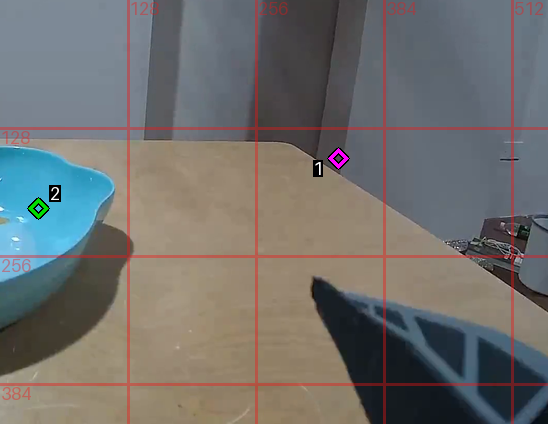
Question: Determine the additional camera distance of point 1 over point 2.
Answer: 1.68 m.

